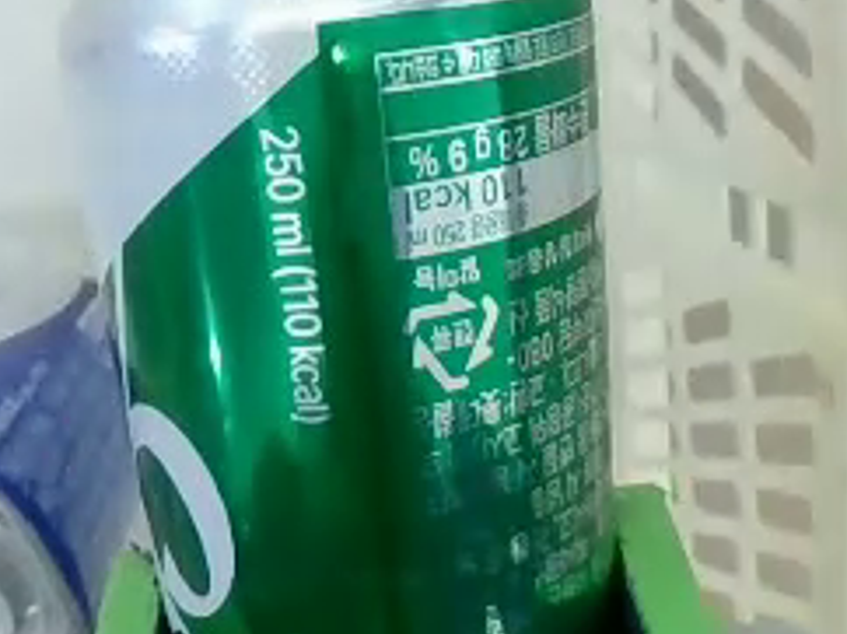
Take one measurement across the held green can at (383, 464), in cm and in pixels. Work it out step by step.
Physical size ≈ 4.7 cm
Edges: (138, 477), (610, 453)
Apparent size = √((610 - 138)² + (477 - 453)²) = 473 px
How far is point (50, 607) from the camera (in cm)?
17.1
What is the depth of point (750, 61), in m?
0.20
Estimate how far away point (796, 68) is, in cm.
17.9
